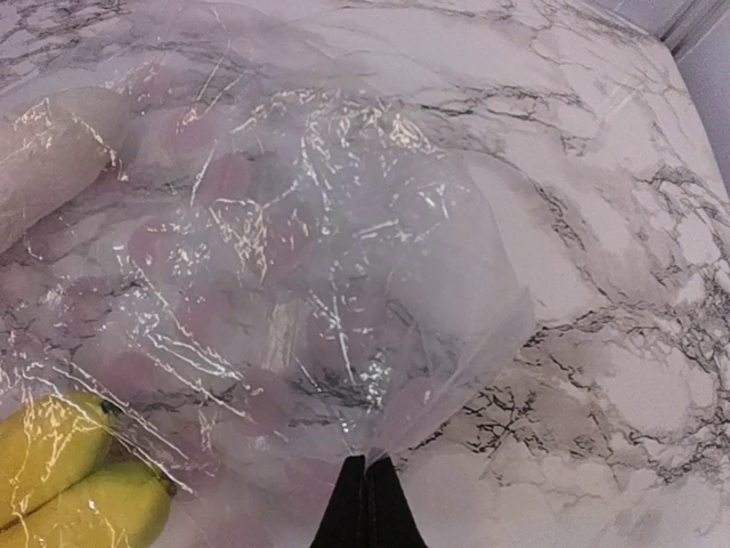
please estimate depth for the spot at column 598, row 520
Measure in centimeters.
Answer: Roughly 14.1 centimeters from the viewpoint.
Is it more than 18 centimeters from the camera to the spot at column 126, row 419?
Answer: No.
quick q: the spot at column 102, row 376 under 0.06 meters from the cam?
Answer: No.
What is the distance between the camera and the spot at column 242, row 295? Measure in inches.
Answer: 6.0 inches, roughly.
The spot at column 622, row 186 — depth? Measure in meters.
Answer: Roughly 0.204 meters.
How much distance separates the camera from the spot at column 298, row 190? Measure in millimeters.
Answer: 170 millimeters or so.
